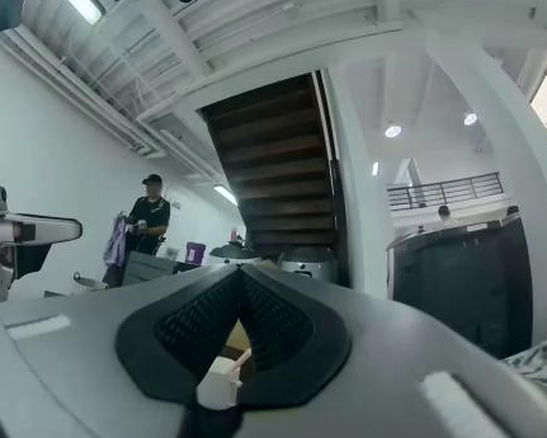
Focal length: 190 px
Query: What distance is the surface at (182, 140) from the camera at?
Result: 225.9cm
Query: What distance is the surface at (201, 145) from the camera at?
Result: 248.1cm
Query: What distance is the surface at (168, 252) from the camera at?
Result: 132.3cm
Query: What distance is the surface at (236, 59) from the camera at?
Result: 132.3cm
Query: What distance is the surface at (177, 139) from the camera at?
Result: 203.9cm
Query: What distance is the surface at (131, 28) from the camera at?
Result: 84.9cm
